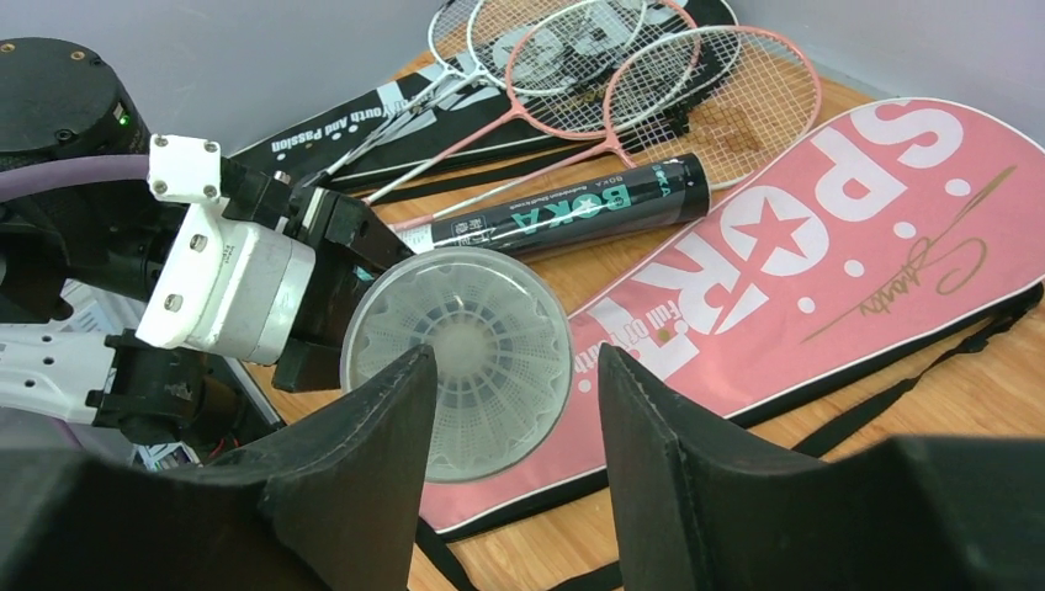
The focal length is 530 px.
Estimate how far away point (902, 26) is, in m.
0.553
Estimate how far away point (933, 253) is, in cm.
48.9
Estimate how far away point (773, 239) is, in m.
0.526
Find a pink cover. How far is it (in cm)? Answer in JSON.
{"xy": [880, 234], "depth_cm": 50.8}
